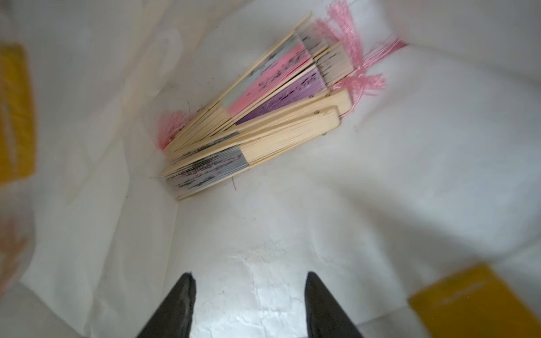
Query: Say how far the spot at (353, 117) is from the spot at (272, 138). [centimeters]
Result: 9.0
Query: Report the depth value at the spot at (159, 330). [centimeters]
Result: 6.4
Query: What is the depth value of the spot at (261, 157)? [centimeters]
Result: 27.7
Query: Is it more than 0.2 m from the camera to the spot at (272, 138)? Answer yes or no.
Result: yes
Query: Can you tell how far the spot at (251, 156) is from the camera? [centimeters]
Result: 27.6
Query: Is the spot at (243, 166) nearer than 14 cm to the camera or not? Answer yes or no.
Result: no
